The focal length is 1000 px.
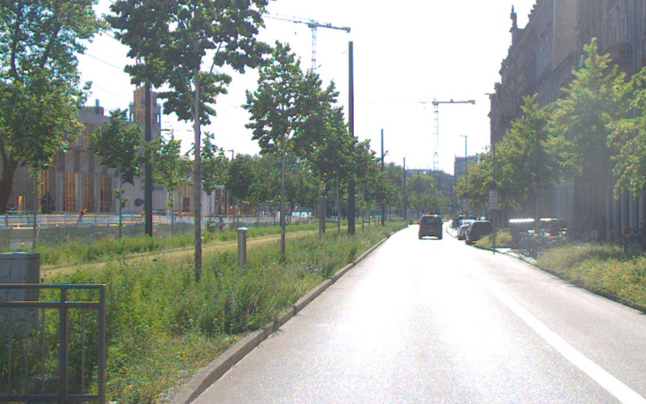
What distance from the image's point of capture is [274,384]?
9.48 m

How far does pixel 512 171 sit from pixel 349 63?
11.4m

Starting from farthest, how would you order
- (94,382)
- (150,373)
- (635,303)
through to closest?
(635,303), (150,373), (94,382)

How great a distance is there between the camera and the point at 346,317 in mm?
15913

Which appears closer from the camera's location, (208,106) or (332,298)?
(208,106)

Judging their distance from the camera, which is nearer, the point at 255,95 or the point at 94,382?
the point at 94,382

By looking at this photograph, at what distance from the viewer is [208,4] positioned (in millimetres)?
14757

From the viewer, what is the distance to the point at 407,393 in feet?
29.4

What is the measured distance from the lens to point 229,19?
1524 centimetres

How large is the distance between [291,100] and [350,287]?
5294 millimetres

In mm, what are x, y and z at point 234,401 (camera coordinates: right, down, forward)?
(-744, 1615, 8625)

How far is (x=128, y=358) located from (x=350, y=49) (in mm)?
41509

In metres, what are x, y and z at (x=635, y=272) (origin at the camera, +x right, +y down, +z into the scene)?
(7.02, 1.52, 21.87)

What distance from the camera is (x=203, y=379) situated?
924cm

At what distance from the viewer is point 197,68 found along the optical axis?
1461 centimetres

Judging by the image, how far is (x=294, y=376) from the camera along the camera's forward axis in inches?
391

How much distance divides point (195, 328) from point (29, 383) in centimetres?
362

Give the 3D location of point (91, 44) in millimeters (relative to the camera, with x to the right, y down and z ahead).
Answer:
(-15543, -10148, 69683)

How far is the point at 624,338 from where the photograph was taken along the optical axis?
44.5ft

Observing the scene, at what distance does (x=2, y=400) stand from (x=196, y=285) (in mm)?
6501

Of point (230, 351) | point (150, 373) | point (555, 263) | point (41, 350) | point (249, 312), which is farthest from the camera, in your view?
point (555, 263)

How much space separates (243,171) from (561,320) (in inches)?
2385
